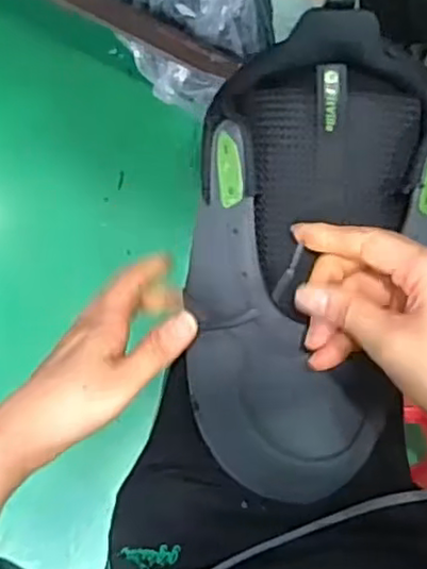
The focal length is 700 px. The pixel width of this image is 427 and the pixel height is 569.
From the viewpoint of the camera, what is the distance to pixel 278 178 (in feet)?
1.261

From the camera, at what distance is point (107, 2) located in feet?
2.760

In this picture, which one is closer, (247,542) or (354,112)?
(354,112)

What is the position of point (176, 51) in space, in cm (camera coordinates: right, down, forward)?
(-4.1, -27.1, 83.3)

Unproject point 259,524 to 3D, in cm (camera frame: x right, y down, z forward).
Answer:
(2.7, 14.1, 41.0)

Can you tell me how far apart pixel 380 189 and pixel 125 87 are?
1.936 ft

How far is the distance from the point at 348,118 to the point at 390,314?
11.1 centimetres

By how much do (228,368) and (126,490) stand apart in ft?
0.423

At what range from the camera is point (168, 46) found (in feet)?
2.737

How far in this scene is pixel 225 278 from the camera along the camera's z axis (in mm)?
404

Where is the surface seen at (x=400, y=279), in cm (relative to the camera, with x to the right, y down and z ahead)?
(9.0, -0.3, 32.9)

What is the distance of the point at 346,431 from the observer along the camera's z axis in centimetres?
39.0

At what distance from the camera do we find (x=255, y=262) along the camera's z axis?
383mm

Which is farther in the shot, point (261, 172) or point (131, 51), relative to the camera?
point (131, 51)

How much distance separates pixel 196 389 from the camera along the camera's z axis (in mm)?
430

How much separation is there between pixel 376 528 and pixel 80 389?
189 mm

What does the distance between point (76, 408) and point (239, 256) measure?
12.1 cm

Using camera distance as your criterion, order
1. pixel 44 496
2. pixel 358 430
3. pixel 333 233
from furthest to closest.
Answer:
pixel 44 496 > pixel 358 430 > pixel 333 233

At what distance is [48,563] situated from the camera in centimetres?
95.2

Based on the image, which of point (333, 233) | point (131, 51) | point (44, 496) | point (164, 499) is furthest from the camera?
point (44, 496)

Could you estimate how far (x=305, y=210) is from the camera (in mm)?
385

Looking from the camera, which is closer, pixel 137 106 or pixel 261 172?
pixel 261 172

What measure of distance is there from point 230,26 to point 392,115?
446 millimetres
